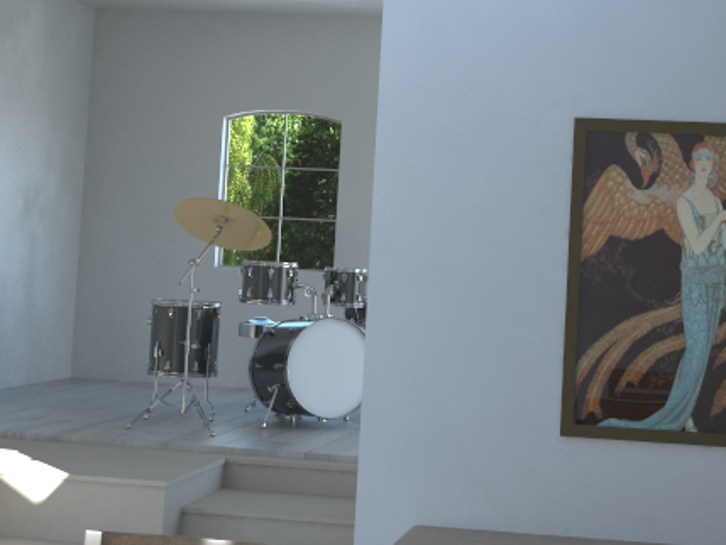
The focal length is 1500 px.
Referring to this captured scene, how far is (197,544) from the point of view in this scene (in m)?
3.18

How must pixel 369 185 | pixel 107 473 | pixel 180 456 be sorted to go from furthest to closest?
1. pixel 369 185
2. pixel 180 456
3. pixel 107 473

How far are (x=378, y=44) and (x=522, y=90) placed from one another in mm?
6794

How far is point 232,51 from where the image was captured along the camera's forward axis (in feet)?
39.0

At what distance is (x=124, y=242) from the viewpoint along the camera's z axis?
1209cm

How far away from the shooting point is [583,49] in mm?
4912

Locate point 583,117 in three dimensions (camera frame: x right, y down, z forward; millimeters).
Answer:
(728, -512, 4912)

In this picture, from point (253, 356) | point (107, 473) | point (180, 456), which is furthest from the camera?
point (253, 356)

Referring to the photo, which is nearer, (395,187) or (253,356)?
(395,187)

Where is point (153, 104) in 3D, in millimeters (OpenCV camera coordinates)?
(-1662, -1344, 12039)

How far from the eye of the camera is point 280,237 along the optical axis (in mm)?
11917

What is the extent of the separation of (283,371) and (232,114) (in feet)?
10.7

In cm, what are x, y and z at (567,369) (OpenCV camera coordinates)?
(67, 32, 492)

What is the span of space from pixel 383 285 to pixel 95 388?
6.67 metres

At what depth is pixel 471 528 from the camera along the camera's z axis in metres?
5.00

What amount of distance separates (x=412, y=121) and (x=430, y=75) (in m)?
0.17

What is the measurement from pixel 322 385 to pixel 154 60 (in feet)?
12.7

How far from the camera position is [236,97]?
1189 centimetres

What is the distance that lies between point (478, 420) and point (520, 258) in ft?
1.82

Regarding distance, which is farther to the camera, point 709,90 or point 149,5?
point 149,5

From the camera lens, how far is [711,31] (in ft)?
15.8

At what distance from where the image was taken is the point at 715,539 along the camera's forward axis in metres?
4.82

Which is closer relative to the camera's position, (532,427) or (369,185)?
(532,427)
